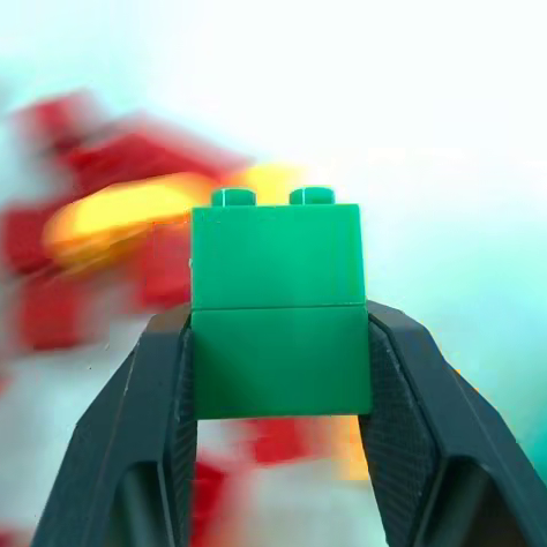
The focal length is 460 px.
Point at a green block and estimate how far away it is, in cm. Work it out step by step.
Position in the image: (286, 360)
Endpoints: (279, 310), (283, 416)
Size in the image = √((283 - 279)² + (416 - 310)²) = 106 px
True size ≈ 1.9 cm
Depth = focal length × true size / size in the image = 460 × 1.9 / 106 = 8.2 cm
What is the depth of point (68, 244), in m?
0.16
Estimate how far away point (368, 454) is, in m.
0.08
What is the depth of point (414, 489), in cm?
6.3
